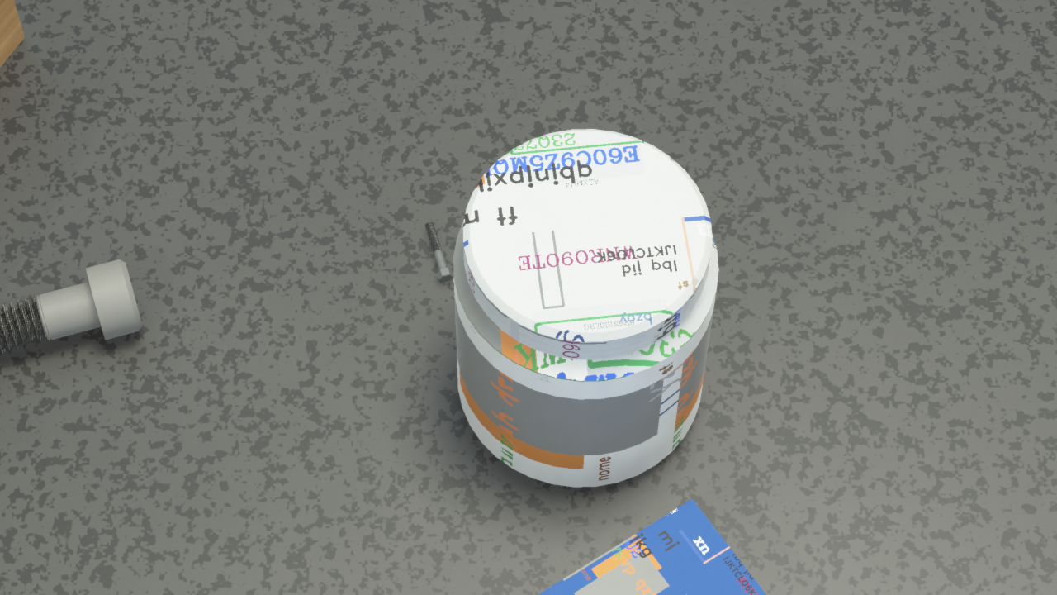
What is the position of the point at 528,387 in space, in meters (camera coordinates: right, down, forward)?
(0.000, 0.027, 0.744)

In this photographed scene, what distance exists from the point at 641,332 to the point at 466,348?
2.69 inches

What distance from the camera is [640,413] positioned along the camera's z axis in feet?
2.488

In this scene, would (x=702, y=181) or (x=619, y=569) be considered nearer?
(x=619, y=569)

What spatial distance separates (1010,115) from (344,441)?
0.266m

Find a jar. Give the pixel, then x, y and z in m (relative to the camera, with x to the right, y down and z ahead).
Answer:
(583, 307), at (0.016, 0.003, 0.721)

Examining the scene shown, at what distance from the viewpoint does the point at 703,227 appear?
735mm

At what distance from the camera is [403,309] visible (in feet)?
2.738

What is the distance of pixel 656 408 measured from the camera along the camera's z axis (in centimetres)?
76.2

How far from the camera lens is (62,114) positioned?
87.3cm

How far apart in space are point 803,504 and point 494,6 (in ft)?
0.736

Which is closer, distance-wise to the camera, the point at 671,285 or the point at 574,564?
the point at 671,285

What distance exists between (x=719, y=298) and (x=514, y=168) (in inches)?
4.80

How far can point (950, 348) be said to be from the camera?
82.8cm

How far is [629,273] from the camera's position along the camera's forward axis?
0.727 meters

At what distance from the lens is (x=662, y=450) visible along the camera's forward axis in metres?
0.794

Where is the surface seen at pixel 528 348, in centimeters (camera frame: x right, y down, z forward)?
(0.0, 1.5, 73.2)

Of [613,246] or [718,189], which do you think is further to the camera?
[718,189]
